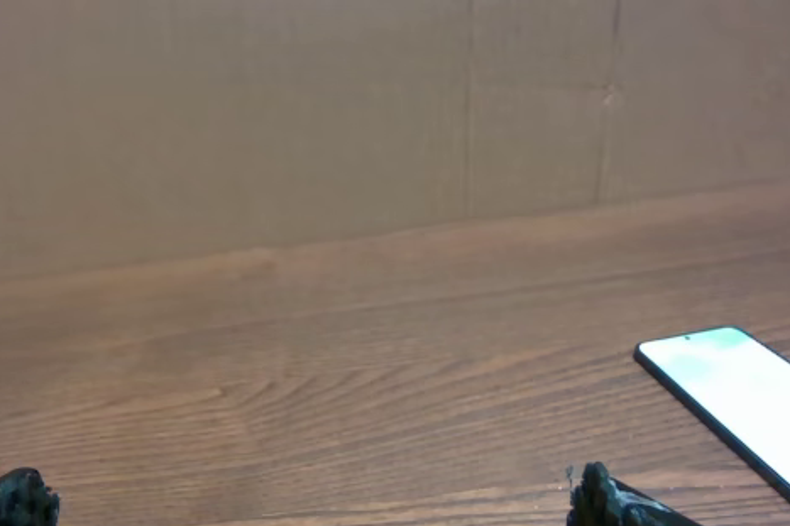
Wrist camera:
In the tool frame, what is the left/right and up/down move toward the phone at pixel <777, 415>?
right: 26.0 cm; down: 11.8 cm
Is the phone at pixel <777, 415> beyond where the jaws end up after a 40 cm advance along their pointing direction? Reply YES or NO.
NO
